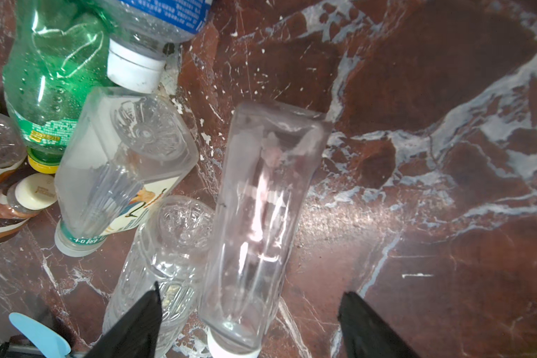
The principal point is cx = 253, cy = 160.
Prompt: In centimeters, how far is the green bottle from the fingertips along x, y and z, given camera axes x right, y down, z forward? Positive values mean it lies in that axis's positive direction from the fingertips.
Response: -11.0, -10.6, 4.4

